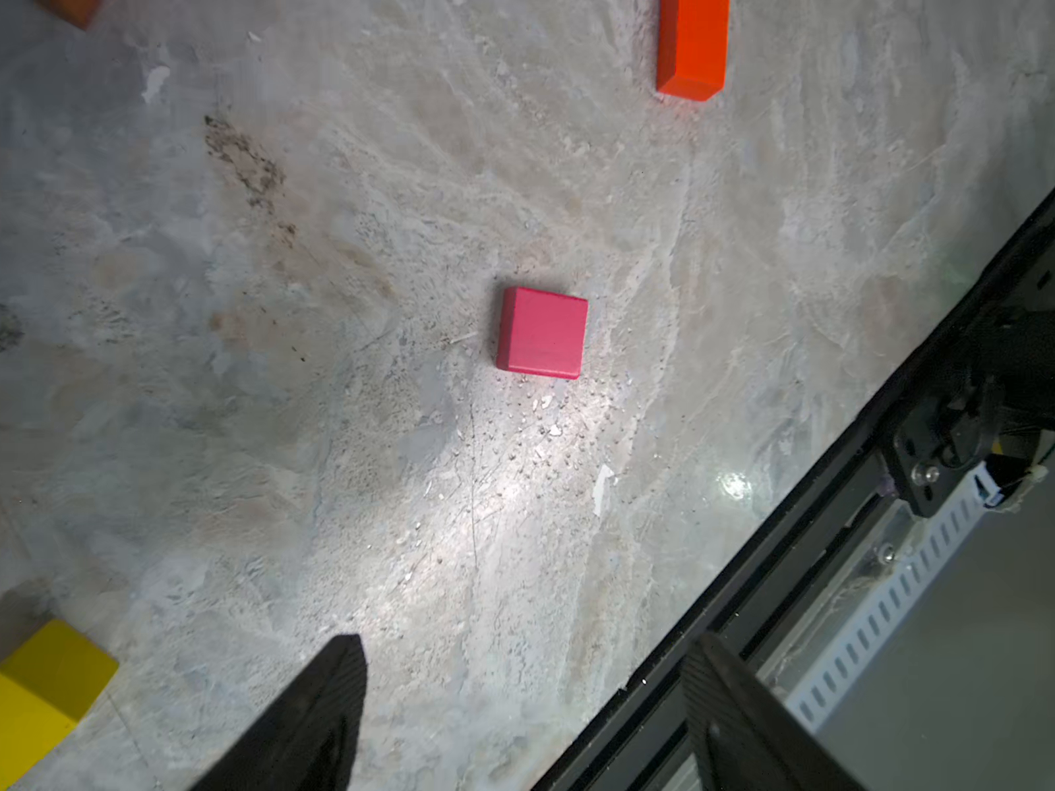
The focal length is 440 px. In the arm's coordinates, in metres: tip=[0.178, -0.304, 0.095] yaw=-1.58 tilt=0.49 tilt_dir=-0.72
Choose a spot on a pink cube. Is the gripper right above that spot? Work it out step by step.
Pink cube: at (541, 332)
Where the gripper would land: (448, 515)
Gap right in the picture ≈ 0.033 m
Gap up in the picture ≈ 0.067 m
Picture right, in the arm's axes = (cos(yaw), sin(yaw)) = (cos(-1.58), sin(-1.58)) = (-0.009, -1.000)
Picture up, in the arm's axes = (-sin(yaw), cos(yaw)) = (1.000, -0.009)
Move = gap right × picture right + gap up × picture up = 0.033 × (-0.009, -1.000) + 0.067 × (1.000, -0.009) = (0.067, -0.034) m
Target = tip + move = (0.178, -0.304) + (0.067, -0.034) = (0.245, -0.338) m
Length of the move = √(0.067² + (-0.034)²) = 0.075 m
Lined up (within 0.02 m)? 0.075 ≥ 0.02, so no
